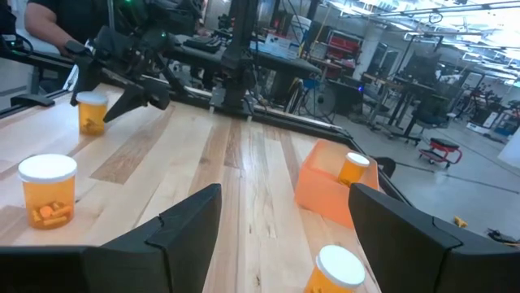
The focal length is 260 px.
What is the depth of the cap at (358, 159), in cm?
48.9
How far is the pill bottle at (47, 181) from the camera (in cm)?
26.7
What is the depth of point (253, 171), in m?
0.501
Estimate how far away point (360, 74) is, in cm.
431.0
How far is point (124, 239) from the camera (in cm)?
6.2
